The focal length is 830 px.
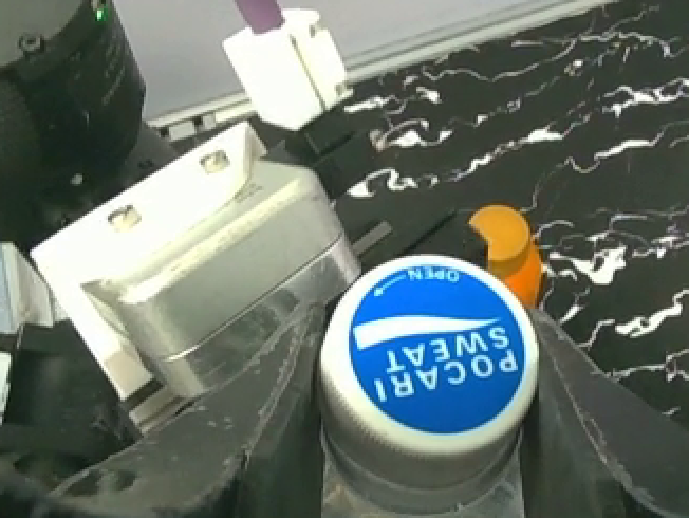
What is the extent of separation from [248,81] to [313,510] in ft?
0.275

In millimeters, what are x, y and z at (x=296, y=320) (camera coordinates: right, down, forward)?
(-7, 10, 138)

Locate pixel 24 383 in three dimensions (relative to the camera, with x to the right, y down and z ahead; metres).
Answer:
(-0.166, 0.065, 0.457)

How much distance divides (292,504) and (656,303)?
0.542 m

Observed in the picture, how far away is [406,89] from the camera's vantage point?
2.302ft

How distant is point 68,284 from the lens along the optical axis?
0.517 ft

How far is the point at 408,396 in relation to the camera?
11.0 cm

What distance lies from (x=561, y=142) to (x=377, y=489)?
1.903 feet

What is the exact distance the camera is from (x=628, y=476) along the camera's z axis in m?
0.073

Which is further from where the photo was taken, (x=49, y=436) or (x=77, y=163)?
(x=49, y=436)

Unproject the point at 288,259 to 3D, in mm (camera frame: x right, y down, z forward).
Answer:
(-10, 0, 151)

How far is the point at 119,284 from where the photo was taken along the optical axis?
14.2cm

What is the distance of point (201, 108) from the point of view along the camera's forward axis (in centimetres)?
74.6

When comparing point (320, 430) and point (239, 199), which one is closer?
point (320, 430)

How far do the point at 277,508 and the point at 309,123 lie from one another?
0.088 meters

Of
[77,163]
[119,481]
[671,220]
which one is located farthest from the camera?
[671,220]

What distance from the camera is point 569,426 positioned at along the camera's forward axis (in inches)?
3.58

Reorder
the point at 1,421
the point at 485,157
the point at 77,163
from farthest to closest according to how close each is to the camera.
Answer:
1. the point at 485,157
2. the point at 1,421
3. the point at 77,163

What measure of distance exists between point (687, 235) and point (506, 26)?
25.3 centimetres

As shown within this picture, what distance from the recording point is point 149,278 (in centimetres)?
14.0

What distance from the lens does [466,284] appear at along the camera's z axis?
0.385 feet

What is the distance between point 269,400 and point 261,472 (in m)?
0.018

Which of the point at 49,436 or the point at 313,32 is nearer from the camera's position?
the point at 313,32
